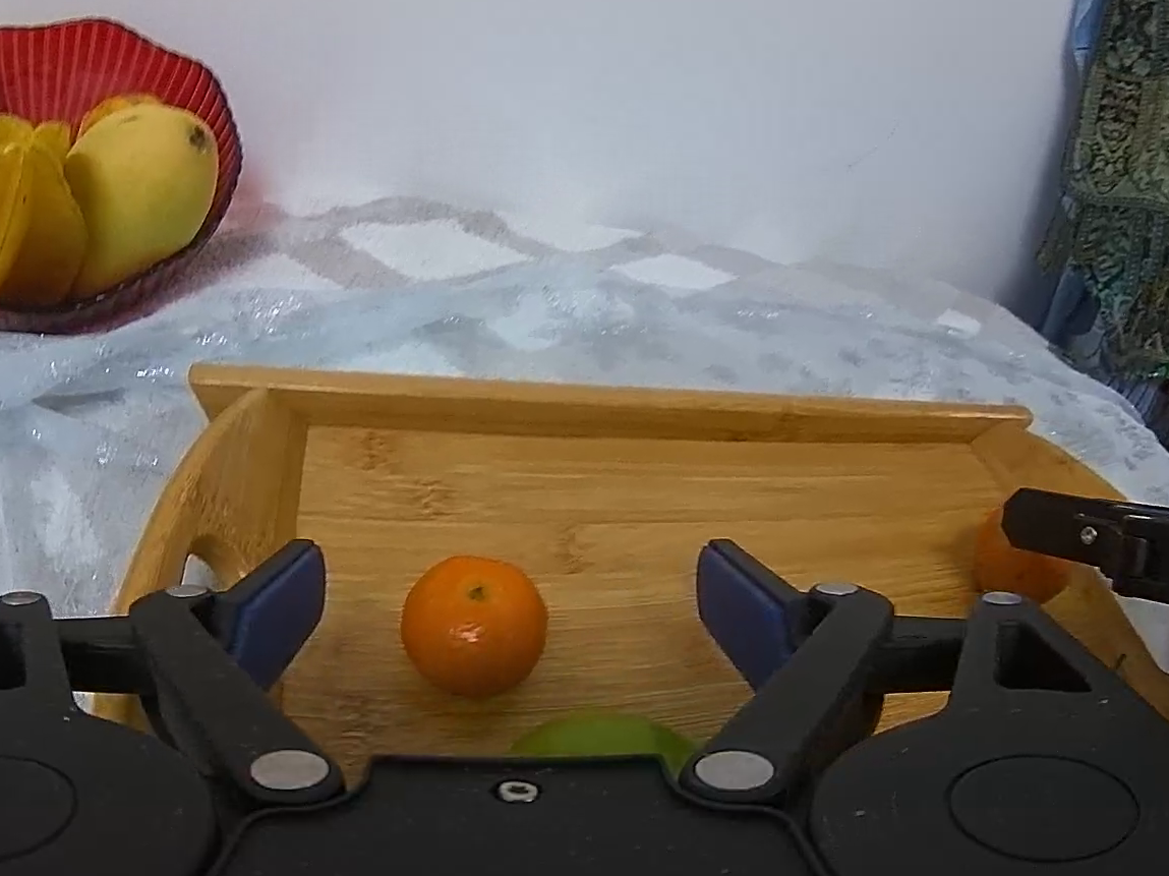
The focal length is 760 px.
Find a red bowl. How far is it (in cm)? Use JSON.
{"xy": [53, 71], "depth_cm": 37.6}
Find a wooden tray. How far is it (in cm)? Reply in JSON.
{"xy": [601, 489], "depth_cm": 26.0}
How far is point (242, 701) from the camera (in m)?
0.07
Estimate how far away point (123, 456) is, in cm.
23.9
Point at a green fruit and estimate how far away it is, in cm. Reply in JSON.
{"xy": [584, 733], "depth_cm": 12.5}
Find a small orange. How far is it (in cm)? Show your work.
Location: (471, 618)
Opposite edges: (402, 614), (545, 638)
Span in the image = sqrt((545 - 402)**2 + (638 - 614)**2) = 145 px
Real span ~ 3.6 cm
Distance = focal length * real span / span in the image = 760 * 3.6 / 145 = 18.9 cm
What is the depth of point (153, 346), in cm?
27.0
